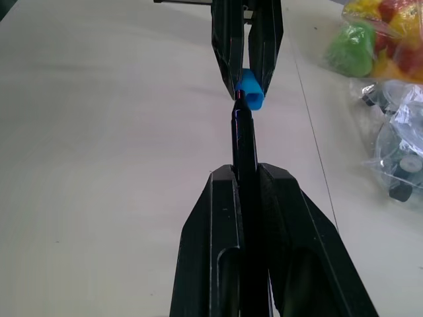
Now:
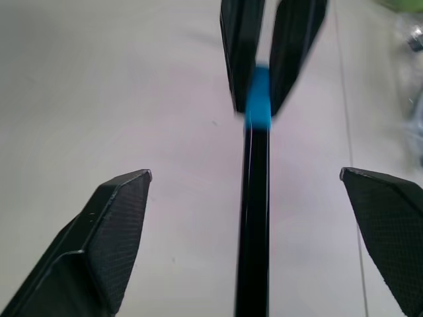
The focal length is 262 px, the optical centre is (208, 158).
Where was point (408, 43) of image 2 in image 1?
[362, 99]
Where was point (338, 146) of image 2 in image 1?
[315, 184]
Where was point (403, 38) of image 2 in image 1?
[358, 96]
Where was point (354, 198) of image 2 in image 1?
on the gripper
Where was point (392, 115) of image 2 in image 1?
[359, 156]
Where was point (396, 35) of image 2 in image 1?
[352, 94]
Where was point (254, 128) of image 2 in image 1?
moved
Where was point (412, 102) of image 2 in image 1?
[373, 144]
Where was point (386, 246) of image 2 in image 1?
on the gripper
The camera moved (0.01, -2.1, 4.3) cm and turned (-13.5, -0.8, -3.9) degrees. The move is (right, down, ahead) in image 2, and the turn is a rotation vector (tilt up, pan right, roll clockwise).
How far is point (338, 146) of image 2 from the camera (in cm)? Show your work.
In image 1: (315, 184)
Lens distortion: small
Without the rotation = (315, 184) rotated by (13.5, 0.8, 3.9) degrees = (320, 129)
Parallax in x = 320 − 338 = -18 px
Pixels from centre = 320 − 208 = 112 px
Depth = (focal length × move right − pixels from centre × move ahead) / parallax = (262 × 0.01 − 112 × 4.3) / (-18) = (2.62 − 481.6) / (-18) = -478.98 / (-18) = 26.6 cm
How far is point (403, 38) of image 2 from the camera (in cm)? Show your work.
In image 1: (358, 96)
Lens distortion: small
Without the rotation = (358, 96) rotated by (13.5, 0.8, 3.9) degrees = (382, 37)
Parallax in x = 382 − 403 = -21 px
Pixels from centre = 382 − 208 = 174 px
Depth = (focal length × move right − pixels from centre × move ahead) / parallax = (262 × 0.01 − 174 × 4.3) / (-21) = (2.62 − 748.2) / (-21) = -745.58 / (-21) = 35.5 cm
